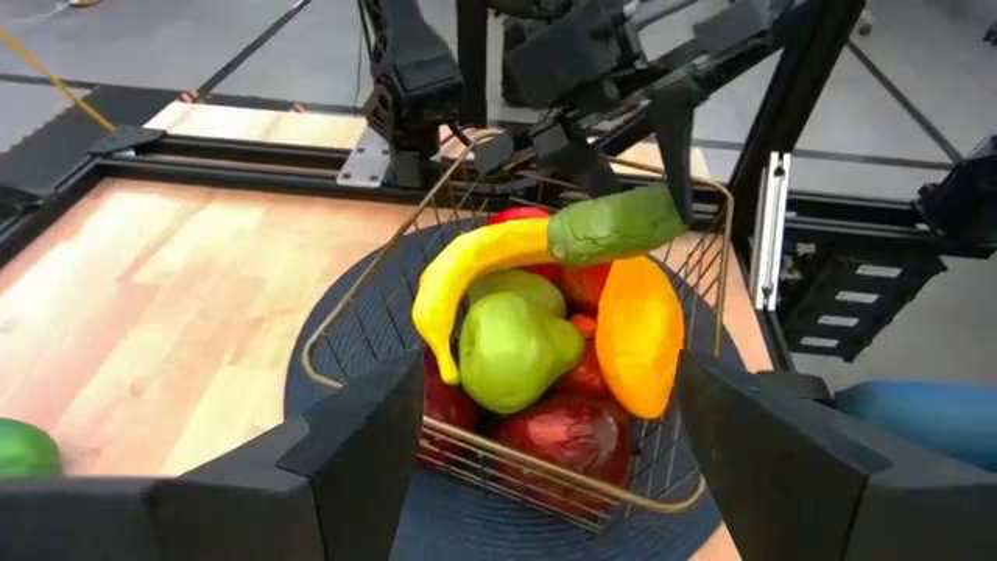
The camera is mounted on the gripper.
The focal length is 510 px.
[request] in this photo, which way does the green pear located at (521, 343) have to slide to end up at the basket located at (676, 482): right or left?
a) right
b) left
[reply] a) right
[request] Please state whether the green pear is down or up from the basket located at (676, 482) in the image frame.
a) up
b) down
[reply] a) up
[request] Going from the cucumber located at (620, 225) to the green pear located at (521, 343), what are the camera-frame left/right, up/down and forward/back distances?
a) right 58 mm; up 70 mm; forward 8 mm
b) left 58 mm; down 70 mm; forward 8 mm
c) right 58 mm; down 70 mm; forward 8 mm
d) left 58 mm; up 70 mm; forward 8 mm
[reply] b) left 58 mm; down 70 mm; forward 8 mm
[request] Would a finger opening of 100 mm be wide enough for the green pear?
a) No
b) Yes
[reply] b) Yes
